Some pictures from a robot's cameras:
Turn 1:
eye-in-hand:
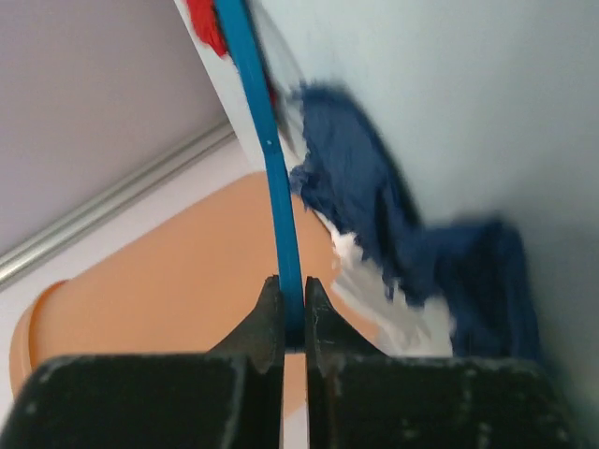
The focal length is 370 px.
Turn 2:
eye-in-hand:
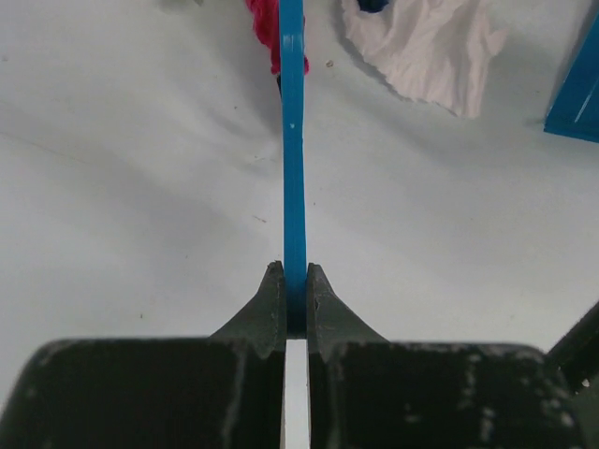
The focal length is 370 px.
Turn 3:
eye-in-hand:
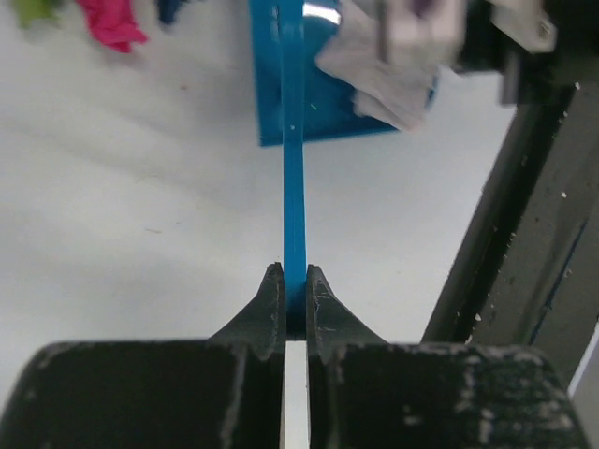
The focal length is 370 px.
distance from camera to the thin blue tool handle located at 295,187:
14.0 centimetres
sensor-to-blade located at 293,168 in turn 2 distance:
13.5 centimetres
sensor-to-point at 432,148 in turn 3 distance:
29.1 centimetres
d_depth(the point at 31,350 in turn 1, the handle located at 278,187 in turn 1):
12.8 centimetres
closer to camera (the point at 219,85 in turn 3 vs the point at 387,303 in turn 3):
The point at 219,85 in turn 3
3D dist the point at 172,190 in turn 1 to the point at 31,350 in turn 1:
33.7 centimetres
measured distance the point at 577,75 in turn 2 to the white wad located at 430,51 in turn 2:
8.7 centimetres
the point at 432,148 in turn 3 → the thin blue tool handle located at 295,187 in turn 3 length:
19.2 centimetres
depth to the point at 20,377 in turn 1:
25.8 centimetres
